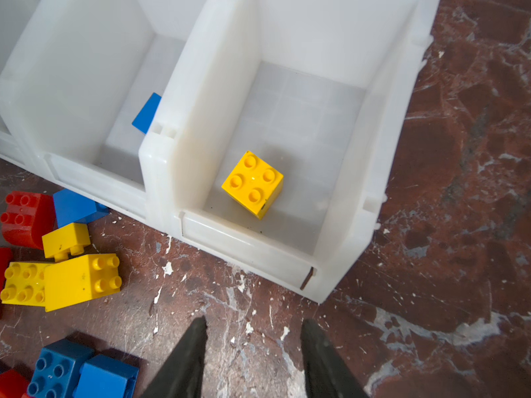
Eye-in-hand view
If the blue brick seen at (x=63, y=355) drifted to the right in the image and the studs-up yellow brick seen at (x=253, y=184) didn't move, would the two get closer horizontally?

yes

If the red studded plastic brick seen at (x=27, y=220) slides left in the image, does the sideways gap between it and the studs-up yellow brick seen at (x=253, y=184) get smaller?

no

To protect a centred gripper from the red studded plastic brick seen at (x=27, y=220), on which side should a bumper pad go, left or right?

left

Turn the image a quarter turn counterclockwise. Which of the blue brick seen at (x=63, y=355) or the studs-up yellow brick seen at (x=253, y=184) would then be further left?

the studs-up yellow brick

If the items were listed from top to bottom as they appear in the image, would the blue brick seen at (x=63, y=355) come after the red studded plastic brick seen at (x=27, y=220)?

yes

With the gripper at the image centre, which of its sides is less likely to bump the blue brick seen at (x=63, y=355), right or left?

right

